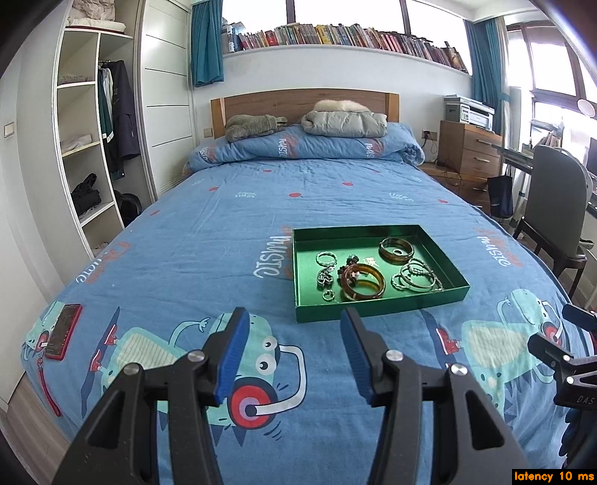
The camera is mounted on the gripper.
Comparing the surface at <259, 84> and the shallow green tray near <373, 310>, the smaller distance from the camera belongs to the shallow green tray near <373, 310>.
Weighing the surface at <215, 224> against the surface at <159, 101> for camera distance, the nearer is the surface at <215, 224>.
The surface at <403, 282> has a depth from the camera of 37.7 cm.
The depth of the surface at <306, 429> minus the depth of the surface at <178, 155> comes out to -135.5 cm.
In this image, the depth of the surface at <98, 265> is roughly 48.6 cm.
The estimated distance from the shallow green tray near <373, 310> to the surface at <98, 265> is 71.2 cm.
